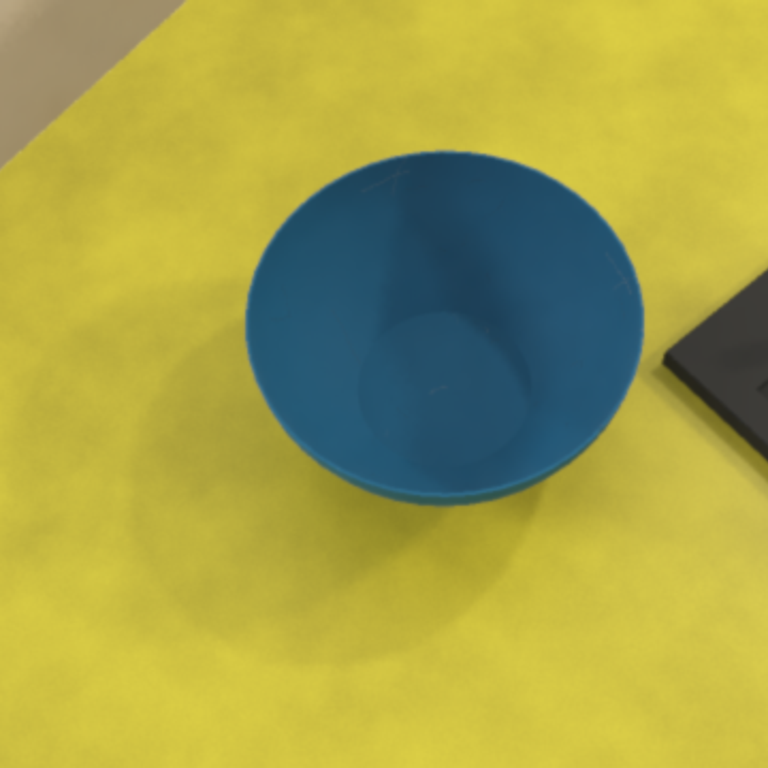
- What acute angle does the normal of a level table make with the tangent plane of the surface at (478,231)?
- 34°
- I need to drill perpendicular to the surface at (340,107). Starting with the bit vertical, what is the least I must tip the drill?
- 0°
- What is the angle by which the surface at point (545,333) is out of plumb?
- 45°
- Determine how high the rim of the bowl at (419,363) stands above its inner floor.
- 5.0 cm
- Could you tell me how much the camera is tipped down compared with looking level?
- 63°
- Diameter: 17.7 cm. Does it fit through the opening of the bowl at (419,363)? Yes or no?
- no
